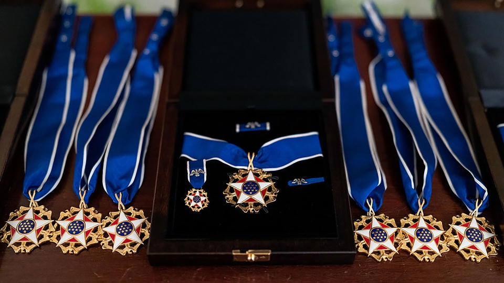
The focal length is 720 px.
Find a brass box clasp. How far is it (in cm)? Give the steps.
Location: (251, 255)
Endpoints: (232, 256), (271, 254)
Size in the image = √((271 − 232)² + (256 − 254)²) = 39 px
Actual size ≈ 3.7 cm
Distance from the camera = focal length × actual size ÷ size in the image = 720 × 3.7 ÷ 39 = 68.3 cm
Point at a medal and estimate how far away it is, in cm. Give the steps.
Location: (451, 153)
Endpoints: (407, 14), (482, 258)
Size in the image = √((482 − 407)² + (258 − 14)²) = 255 px
Actual size ≈ 27.9 cm
Distance from the camera = focal length × actual size ÷ size in the image = 720 × 27.9 ÷ 255 = 78.8 cm
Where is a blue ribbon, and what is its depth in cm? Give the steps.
Location: (104, 103)
Endpoints: (77, 194), (131, 9)
Size in the image = √((131 − 77)² + (194 − 9)²) = 193 px
Actual size ≈ 22.5 cm
Distance from the camera = focal length × actual size ÷ size in the image = 720 × 22.5 ÷ 193 = 83.9 cm
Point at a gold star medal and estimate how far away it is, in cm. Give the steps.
Location: (77, 228)
Endpoints: (62, 250), (93, 207)
Size in the image = √((93 − 62)² + (250 − 207)²) = 53 px
Actual size ≈ 5.4 cm
Distance from the camera = focal length × actual size ÷ size in the image = 720 × 5.4 ÷ 53 = 73.4 cm
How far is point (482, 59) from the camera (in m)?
0.846
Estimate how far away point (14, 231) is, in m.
0.725
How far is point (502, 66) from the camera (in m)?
0.836
